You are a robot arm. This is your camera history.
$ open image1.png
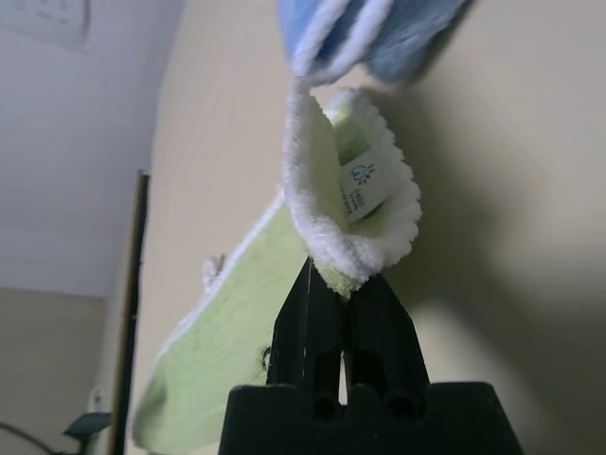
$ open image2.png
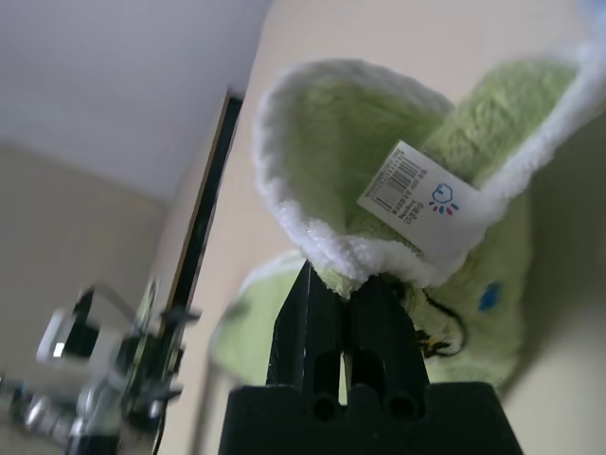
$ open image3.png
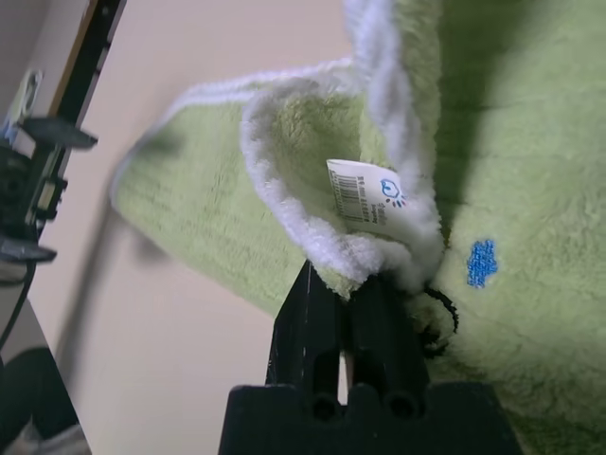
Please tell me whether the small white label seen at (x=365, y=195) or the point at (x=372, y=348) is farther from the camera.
small white label seen at (x=365, y=195)
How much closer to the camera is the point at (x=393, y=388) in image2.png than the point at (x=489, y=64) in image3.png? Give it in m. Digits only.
0.047
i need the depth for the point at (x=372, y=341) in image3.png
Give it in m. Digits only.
0.080
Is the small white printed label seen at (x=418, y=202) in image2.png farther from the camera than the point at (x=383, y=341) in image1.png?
yep
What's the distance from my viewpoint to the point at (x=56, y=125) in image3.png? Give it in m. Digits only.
0.259
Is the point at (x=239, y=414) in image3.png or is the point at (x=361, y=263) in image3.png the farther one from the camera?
point at (x=361, y=263) in image3.png
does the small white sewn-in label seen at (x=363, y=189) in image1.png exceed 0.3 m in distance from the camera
nope
